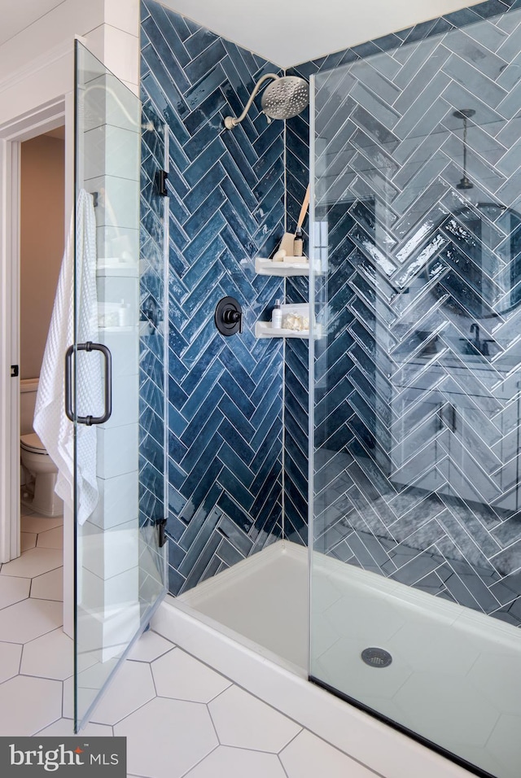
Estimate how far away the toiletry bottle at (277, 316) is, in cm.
287.1
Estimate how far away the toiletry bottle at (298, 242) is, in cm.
291.2
